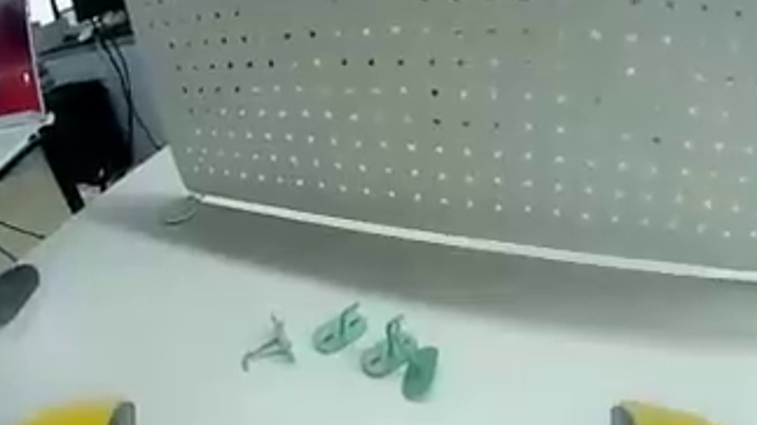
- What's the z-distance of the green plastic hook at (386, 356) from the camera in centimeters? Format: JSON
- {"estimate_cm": 36}
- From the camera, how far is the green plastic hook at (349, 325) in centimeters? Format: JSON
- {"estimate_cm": 39}
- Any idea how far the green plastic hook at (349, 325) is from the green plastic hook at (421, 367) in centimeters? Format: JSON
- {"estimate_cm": 7}
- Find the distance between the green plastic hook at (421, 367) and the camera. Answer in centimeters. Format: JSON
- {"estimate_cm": 34}
